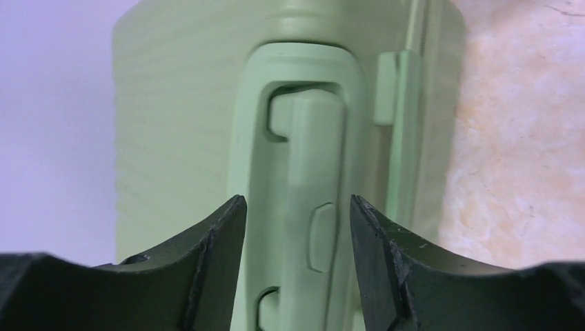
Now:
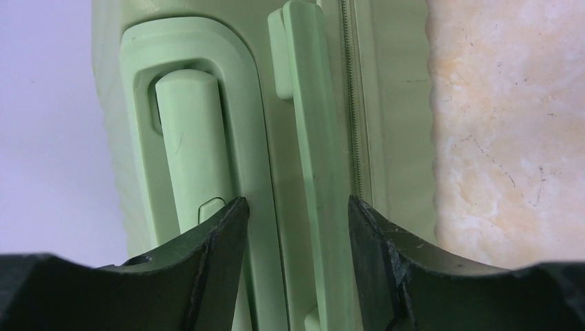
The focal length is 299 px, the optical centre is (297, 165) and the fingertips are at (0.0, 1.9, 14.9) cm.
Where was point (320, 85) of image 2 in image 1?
[411, 120]
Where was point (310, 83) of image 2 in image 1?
[407, 117]
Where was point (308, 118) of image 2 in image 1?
[403, 145]
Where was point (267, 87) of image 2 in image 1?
[367, 113]
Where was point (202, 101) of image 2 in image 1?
[335, 121]
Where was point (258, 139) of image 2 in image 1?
[358, 157]
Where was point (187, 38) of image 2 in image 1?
[329, 65]
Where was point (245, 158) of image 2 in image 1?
[351, 172]
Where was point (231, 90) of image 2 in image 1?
[352, 114]
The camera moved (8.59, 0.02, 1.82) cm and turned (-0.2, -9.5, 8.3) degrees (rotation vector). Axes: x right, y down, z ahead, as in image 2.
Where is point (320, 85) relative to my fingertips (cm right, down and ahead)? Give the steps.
Match in image 1: (411, 120)
Lens distortion: small
With the camera's turn undone = (411, 120) rotated by (0.2, 9.5, -8.3) degrees = (463, 94)
Shift in x = 463 − 320 = 143 px
Pixels from centre = 463 − 297 = 166 px
Depth = (focal length × move right − pixels from centre × move ahead) / shift = (299 × 8.59 − 166 × 1.82) / 143 = (2568.41 − 302.12) / 143 = 2266.29 / 143 = 15.8 cm
Right of the camera = (x − centre x) × depth / focal length = (320 − 297) × 15.8 / 299 = 1.2 cm
Down from the camera = (y − centre y) × depth / focal length = (85 − 165) × 15.8 / 299 = -4.2 cm
Offset = (right, down, depth) − fingertips = (1.2, -4.2, 15.8) − (0.0, 1.9, 14.9) = (1.2, -6.1, 0.9) cm
Between the fingers? no
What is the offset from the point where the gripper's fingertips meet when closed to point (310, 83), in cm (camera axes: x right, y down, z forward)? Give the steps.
Match in image 1: (407, 117)
Lens distortion: small
With the camera's turn undone = (407, 117) rotated by (0.2, 9.5, -8.3) degrees = (458, 92)
Shift in x = 458 − 310 = 148 px
Pixels from centre = 458 − 297 = 161 px
Depth = (focal length × move right − pixels from centre × move ahead) / shift = (299 × 8.59 − 161 × 1.82) / 148 = (2568.41 − 293.02) / 148 = 2275.39 / 148 = 15.4 cm
Right of the camera = (x − centre x) × depth / focal length = (310 − 297) × 15.4 / 299 = 0.7 cm
Down from the camera = (y − centre y) × depth / focal length = (83 − 165) × 15.4 / 299 = -4.2 cm
Offset = (right, down, depth) − fingertips = (0.7, -4.2, 15.4) − (0.0, 1.9, 14.9) = (0.7, -6.1, 0.5) cm
Between the fingers? no
